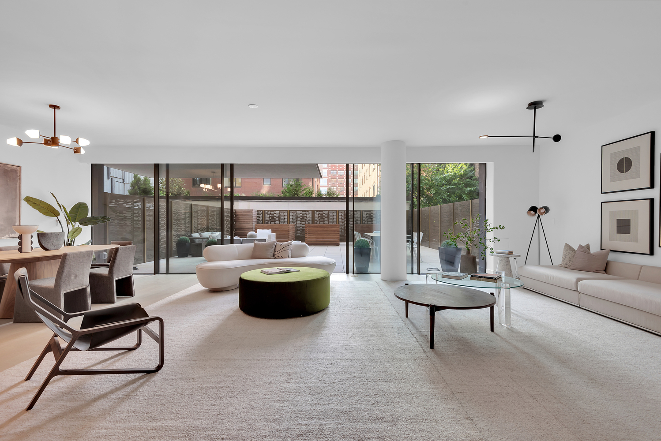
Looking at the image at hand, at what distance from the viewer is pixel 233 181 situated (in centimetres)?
695

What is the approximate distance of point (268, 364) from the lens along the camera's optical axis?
260 centimetres

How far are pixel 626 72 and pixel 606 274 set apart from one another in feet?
9.05

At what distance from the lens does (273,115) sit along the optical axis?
15.4 ft

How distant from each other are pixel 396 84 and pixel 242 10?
1919mm

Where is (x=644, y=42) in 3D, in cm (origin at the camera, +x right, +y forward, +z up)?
(274, 275, 156)

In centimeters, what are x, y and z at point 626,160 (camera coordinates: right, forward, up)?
(429, 456, 87)

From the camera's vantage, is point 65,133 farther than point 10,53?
Yes

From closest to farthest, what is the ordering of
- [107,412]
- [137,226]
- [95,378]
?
[107,412] < [95,378] < [137,226]

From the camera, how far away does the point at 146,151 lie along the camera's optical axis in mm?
6664

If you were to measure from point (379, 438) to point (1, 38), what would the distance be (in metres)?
4.24

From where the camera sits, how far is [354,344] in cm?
304

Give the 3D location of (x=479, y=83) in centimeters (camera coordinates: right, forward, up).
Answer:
(171, 360, 157)

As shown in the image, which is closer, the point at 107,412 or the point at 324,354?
the point at 107,412

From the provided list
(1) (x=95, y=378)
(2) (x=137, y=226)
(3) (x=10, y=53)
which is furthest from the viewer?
(2) (x=137, y=226)

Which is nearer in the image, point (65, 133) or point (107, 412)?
point (107, 412)

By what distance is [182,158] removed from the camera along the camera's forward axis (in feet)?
22.0

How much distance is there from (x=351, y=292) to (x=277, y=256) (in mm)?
1790

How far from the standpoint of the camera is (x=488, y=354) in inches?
111

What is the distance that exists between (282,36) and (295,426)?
2917mm

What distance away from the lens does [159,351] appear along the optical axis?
2.80 m

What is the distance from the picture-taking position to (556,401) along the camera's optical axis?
209 centimetres

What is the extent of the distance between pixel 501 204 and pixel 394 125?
303 centimetres
